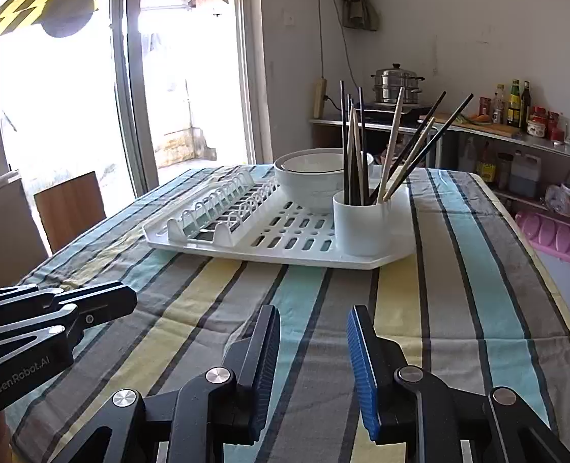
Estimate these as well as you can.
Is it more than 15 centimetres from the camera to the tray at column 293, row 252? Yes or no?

Yes

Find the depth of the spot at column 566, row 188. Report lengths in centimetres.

103 centimetres

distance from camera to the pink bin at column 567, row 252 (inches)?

35 inches

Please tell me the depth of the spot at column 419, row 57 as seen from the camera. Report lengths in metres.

1.52 metres

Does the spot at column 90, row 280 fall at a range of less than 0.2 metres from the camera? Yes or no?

No

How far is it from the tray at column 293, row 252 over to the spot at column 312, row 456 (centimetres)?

24 centimetres

